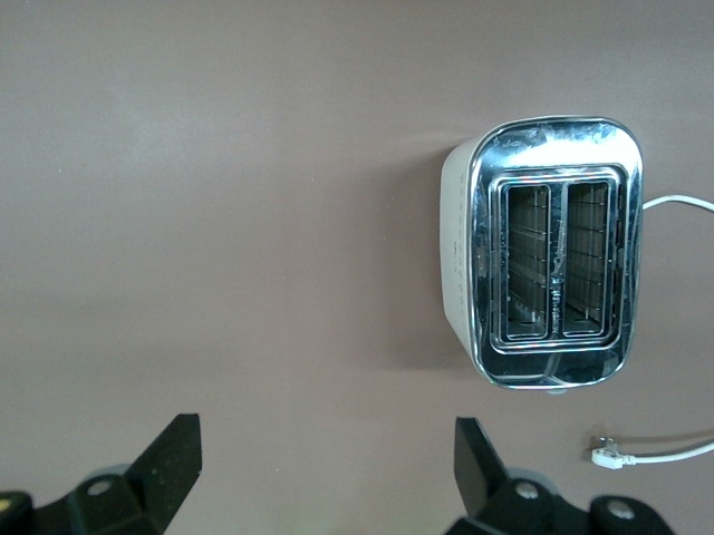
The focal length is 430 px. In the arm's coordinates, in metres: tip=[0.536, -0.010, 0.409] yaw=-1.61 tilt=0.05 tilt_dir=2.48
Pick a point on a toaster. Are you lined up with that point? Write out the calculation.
Toaster: pixel (541, 206)
Spot straight below the gripper: (358, 265)
Error right in the image ≈ 0.173 m
Error up in the image ≈ 0.077 m
Image right, in the arm's axes = (cos(yaw), sin(yaw)) = (cos(-1.61), sin(-1.61)) = (-0.039, -0.999)
Image up, in the arm's axes = (-sin(yaw), cos(yaw)) = (0.999, -0.039)
Move = error right × image right + error up × image up = 0.173 × (-0.039, -0.999) + 0.077 × (0.999, -0.039) = (0.070, -0.176) m
Target = tip + move = (0.536, -0.010) + (0.070, -0.176) = (0.606, -0.186) m
Length of the move = √(0.070² + (-0.176)²) = 0.189 m
Lined up (within 0.02 m)? 0.189 ≥ 0.02, so no
